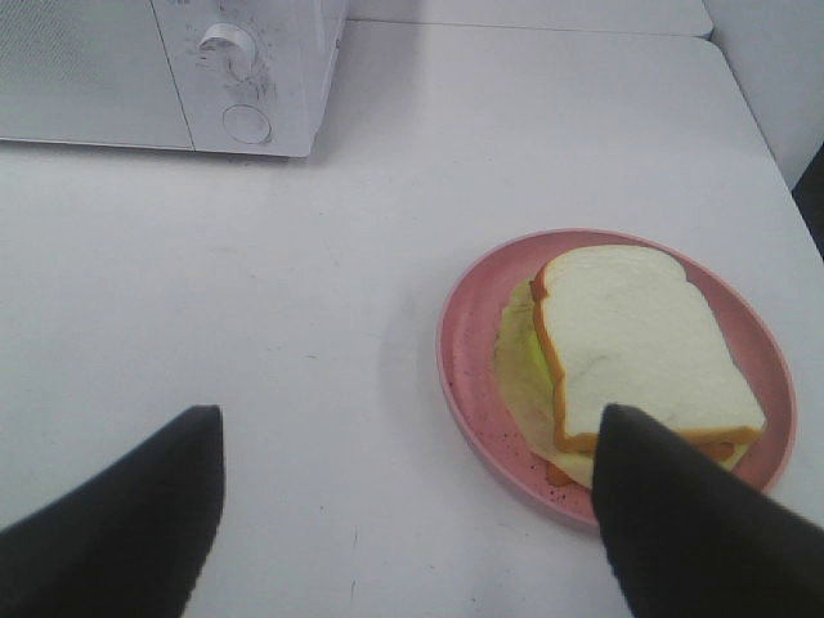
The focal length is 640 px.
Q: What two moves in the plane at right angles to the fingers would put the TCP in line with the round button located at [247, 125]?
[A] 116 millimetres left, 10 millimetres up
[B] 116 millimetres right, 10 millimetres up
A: [A] 116 millimetres left, 10 millimetres up
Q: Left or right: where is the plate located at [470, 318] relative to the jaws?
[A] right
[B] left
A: [A] right
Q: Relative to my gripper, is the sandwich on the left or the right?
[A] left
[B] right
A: [B] right
